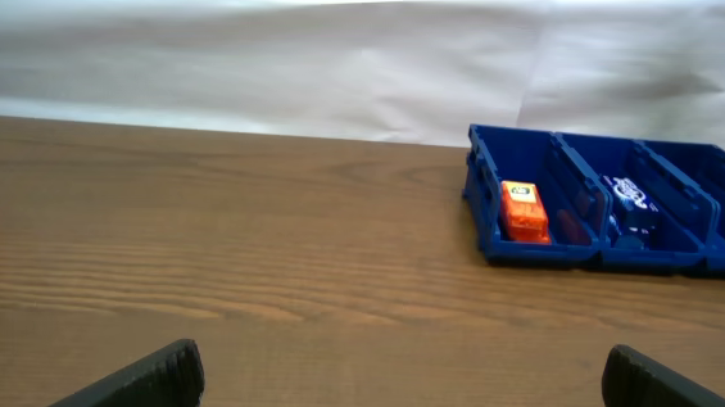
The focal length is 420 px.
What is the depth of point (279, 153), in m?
0.56
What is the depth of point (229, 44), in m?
0.55
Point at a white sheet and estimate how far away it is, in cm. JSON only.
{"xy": [353, 60], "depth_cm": 56.2}
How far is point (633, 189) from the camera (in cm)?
43.6
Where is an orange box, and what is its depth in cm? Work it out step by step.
Location: (524, 215)
Endpoints: (501, 212), (545, 212)
Size in pixels = 545 - 501 = 44 px
Physical size ~ 4.2 cm
Depth = focal length * physical size / size in pixels = 420 * 4.2 / 44 = 40.1 cm
